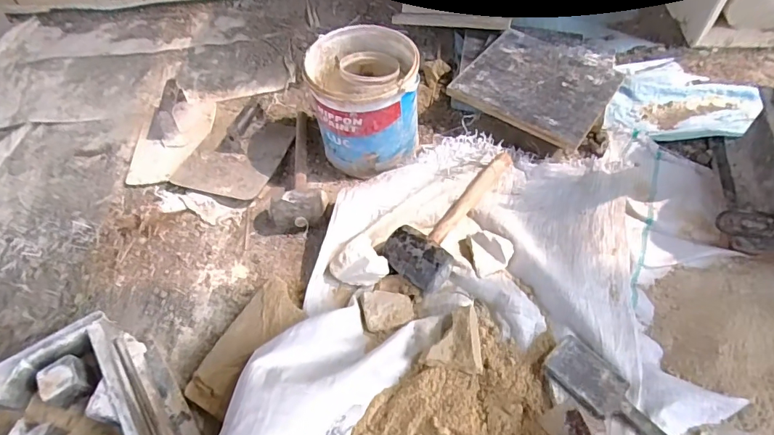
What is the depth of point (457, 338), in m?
0.628
